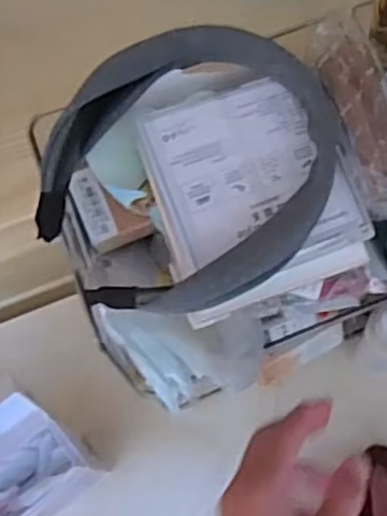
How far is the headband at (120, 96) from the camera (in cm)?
34.4
